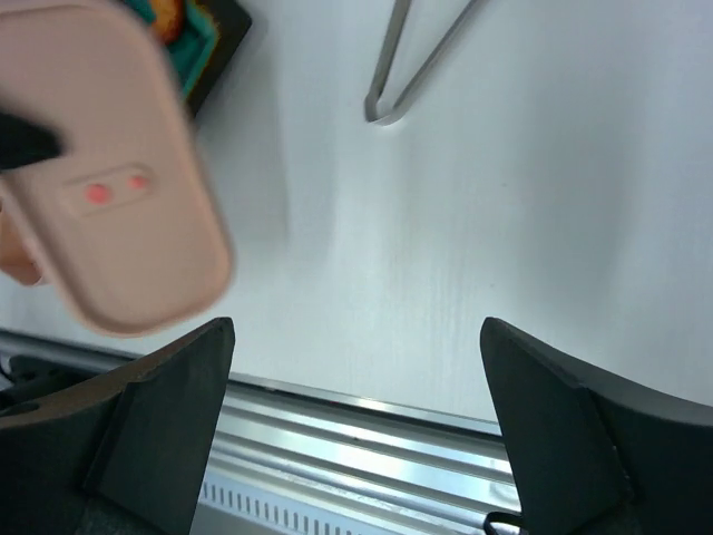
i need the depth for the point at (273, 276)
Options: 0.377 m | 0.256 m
0.377 m
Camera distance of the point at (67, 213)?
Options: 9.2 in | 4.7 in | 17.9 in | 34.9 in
9.2 in
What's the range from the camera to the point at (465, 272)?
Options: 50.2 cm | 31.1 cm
31.1 cm
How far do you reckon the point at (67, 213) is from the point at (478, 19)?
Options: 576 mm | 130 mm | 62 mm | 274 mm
274 mm
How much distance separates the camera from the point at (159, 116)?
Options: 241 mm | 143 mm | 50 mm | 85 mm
241 mm
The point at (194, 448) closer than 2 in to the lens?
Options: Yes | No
No
